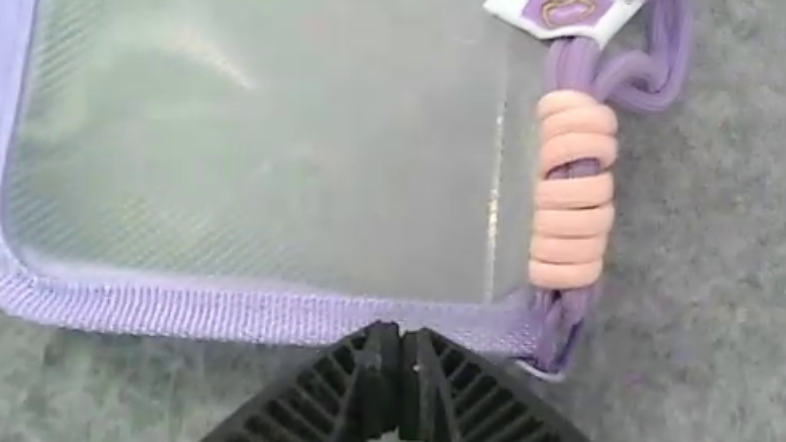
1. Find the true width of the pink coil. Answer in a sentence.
The real-world width of the pink coil is close to 2cm.
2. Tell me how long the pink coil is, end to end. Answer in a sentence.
The object referred to as the pink coil is roughly 5cm long.
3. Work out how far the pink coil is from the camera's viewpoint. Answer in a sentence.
Measured from the camera, the pink coil is 17cm away.
